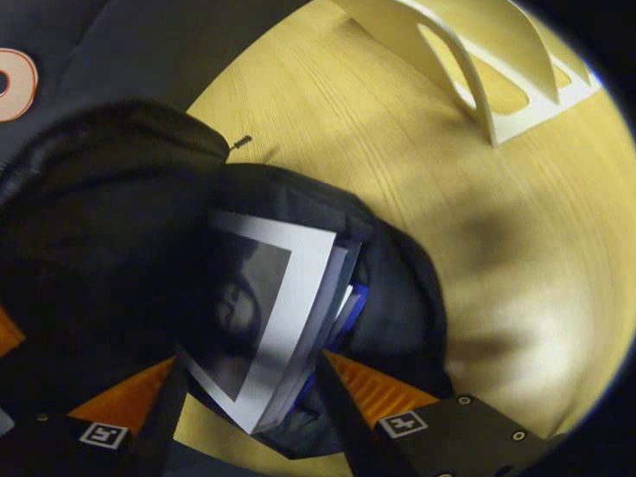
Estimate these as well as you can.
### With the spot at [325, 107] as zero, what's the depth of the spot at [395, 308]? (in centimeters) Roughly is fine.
-10 cm

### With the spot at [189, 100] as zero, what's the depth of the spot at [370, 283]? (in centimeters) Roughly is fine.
-28 cm

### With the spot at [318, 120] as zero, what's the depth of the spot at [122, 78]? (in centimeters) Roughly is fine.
5 cm

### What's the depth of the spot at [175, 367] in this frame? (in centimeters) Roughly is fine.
11 cm

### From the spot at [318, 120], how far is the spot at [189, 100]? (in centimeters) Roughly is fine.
37 cm

